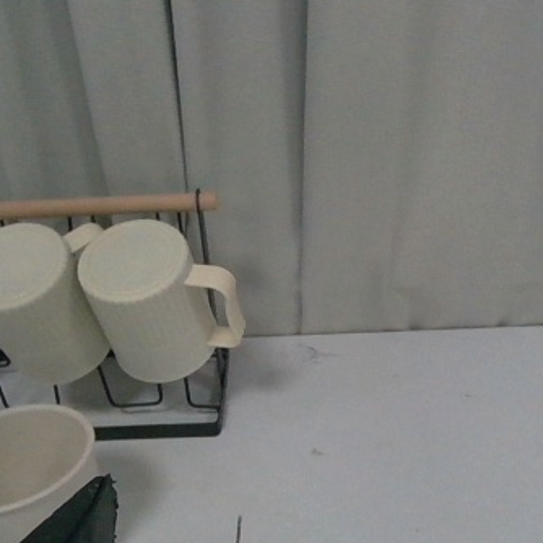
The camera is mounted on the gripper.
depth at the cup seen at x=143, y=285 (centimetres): 41.8
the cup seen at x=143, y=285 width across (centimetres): 8.9
